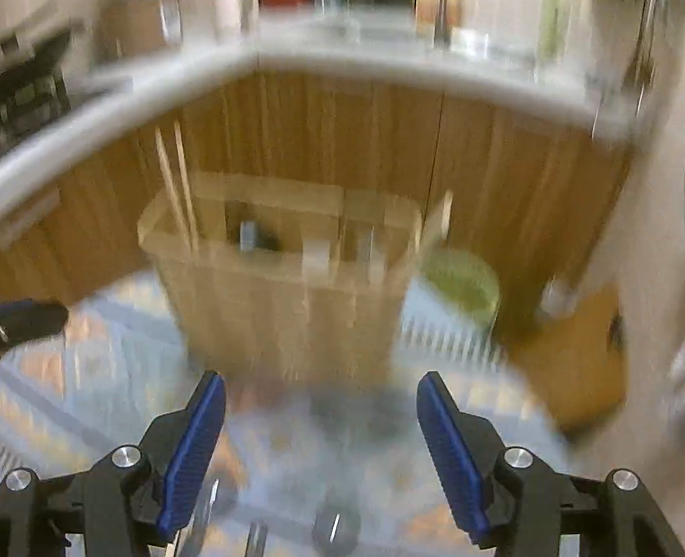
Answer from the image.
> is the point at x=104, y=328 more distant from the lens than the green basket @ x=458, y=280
no
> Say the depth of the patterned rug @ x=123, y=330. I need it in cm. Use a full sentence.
The camera is separated from the patterned rug @ x=123, y=330 by 35.9 centimeters.
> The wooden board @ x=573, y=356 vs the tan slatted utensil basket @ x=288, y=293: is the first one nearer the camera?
no
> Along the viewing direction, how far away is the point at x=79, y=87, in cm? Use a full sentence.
The point at x=79, y=87 has a depth from the camera of 73.7 centimeters.
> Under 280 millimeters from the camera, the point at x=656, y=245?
no
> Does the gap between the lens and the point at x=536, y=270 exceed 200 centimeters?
no
